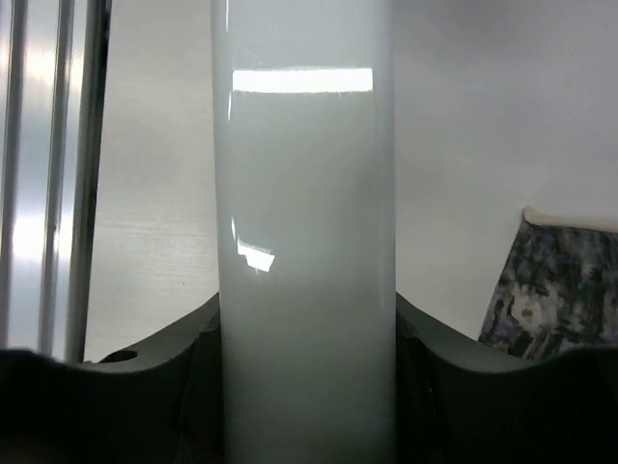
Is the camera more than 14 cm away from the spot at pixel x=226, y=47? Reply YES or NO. NO
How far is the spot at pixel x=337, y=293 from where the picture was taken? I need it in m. around 0.089 m
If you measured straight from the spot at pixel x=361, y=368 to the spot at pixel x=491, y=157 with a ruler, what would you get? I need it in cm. around 29.8 cm
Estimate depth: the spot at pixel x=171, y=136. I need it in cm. around 28.7 cm
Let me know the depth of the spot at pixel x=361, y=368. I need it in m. around 0.091 m
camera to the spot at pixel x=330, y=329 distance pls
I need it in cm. around 9.0 cm
